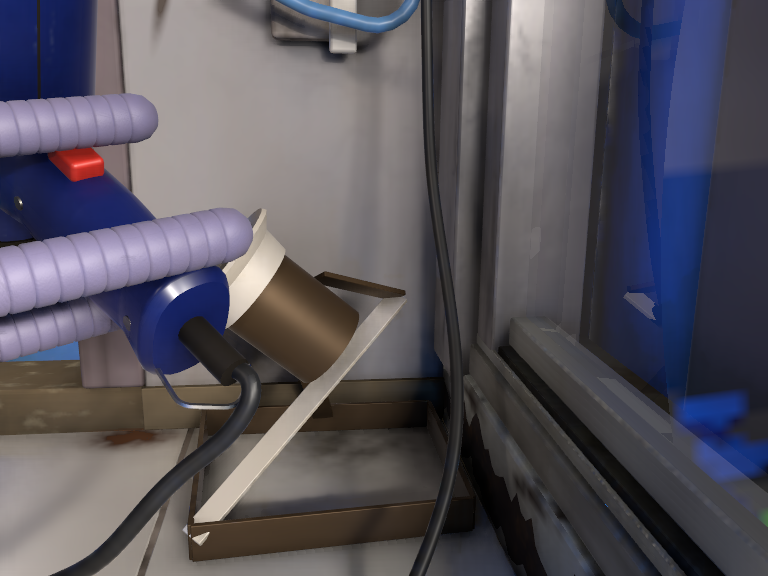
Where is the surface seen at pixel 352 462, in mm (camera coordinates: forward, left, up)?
(432, 19, -107)

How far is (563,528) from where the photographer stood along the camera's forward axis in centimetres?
27.3

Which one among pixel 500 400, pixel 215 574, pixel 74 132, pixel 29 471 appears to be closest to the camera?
pixel 74 132

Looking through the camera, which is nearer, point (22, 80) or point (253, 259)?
point (22, 80)

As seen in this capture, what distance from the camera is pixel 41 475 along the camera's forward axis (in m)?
0.412

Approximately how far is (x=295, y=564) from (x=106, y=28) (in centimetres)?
31.9

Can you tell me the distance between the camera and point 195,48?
42.4cm

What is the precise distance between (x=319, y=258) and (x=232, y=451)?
0.135 m

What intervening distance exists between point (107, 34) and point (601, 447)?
1.163 ft

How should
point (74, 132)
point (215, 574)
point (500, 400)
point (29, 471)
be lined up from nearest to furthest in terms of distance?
point (74, 132)
point (215, 574)
point (500, 400)
point (29, 471)

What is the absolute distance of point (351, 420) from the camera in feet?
1.557

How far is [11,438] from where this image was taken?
0.459 m

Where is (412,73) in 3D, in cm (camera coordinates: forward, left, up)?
(44.3, -1.8, 13.5)

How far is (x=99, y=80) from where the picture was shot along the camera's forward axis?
41.9cm

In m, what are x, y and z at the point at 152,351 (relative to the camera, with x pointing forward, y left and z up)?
(0.214, 0.071, -0.019)

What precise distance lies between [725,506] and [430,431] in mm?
276

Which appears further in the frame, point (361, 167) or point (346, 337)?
point (361, 167)

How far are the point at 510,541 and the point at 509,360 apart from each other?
92 millimetres

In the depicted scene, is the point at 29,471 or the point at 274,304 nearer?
the point at 274,304

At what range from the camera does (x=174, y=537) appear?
0.352 meters

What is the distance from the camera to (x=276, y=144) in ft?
1.453

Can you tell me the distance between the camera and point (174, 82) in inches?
16.82

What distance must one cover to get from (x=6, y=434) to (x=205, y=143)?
0.235m
